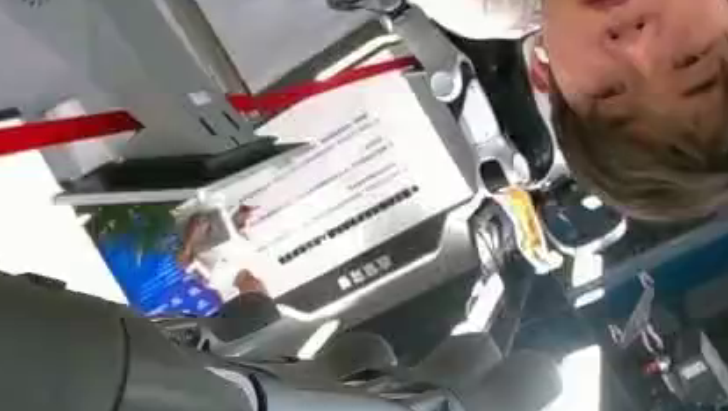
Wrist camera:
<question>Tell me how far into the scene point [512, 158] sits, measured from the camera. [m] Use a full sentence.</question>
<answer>Looking through the camera, point [512, 158] is about 1.978m away.</answer>
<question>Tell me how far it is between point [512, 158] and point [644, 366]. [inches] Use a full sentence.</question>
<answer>Measured in 3D, the distance from point [512, 158] to point [644, 366] is 33.5in.</answer>
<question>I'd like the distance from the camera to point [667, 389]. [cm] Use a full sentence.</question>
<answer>Measured from the camera, point [667, 389] is 223.4cm away.</answer>
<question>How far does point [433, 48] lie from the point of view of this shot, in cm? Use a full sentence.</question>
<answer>From the viewpoint of this photo, point [433, 48] is 196.9cm away.</answer>
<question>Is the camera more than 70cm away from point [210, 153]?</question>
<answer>Yep</answer>
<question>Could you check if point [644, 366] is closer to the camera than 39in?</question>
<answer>Nope</answer>
